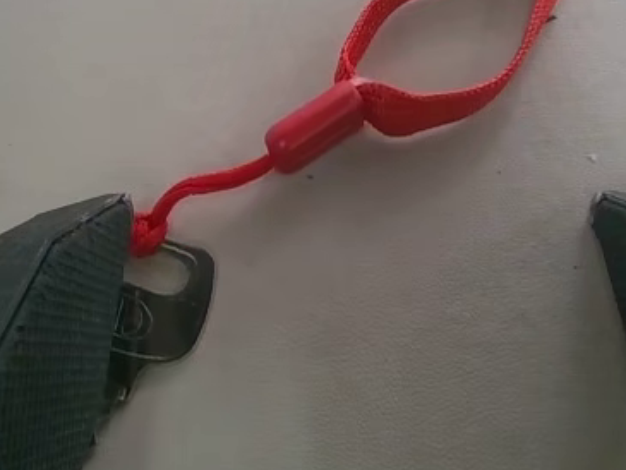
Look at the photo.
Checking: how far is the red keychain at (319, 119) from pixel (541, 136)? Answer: 1.5 inches
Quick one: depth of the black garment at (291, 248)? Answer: There isn't a black garment in this view.
